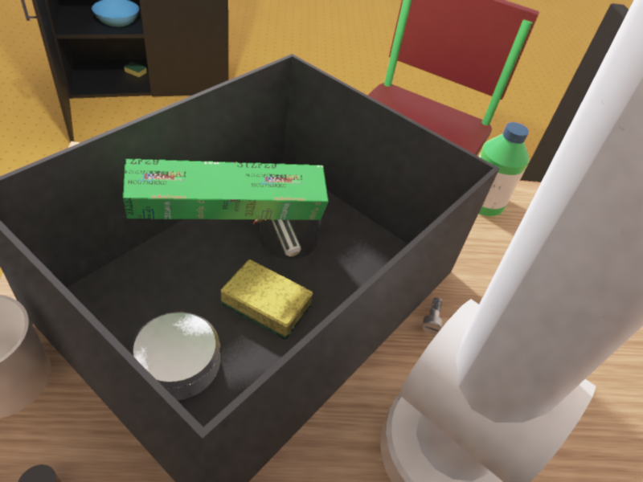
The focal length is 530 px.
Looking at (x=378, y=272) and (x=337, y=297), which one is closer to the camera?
(x=378, y=272)

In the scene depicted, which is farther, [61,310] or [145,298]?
[145,298]

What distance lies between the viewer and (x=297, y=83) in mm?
680

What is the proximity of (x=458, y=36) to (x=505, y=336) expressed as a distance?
5.244ft

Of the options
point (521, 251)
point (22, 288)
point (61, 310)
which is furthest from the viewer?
point (22, 288)

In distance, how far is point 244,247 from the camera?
656 millimetres

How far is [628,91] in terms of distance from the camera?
0.18 m

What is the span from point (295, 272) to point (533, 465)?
1.148 feet

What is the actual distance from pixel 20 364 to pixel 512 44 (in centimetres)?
161.2

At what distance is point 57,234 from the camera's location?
53.1cm

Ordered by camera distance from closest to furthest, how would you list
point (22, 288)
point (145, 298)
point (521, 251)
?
point (521, 251) → point (22, 288) → point (145, 298)

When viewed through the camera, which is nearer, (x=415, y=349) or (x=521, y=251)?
(x=521, y=251)

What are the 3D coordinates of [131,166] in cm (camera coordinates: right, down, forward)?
(-17.8, -7.0, 49.2)

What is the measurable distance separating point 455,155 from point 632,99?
40.6 cm

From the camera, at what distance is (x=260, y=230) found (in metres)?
0.65

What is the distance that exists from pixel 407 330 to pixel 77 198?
1.250ft

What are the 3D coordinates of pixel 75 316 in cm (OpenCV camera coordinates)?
(-18.1, 5.5, 38.7)

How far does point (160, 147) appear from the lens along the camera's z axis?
57.4 cm

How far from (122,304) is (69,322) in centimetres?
16.2

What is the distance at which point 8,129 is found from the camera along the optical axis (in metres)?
2.20

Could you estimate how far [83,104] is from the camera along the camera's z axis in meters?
2.38

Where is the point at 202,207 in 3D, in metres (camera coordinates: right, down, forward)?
(-0.114, -0.032, 0.506)

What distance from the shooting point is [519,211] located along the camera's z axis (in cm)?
77.4
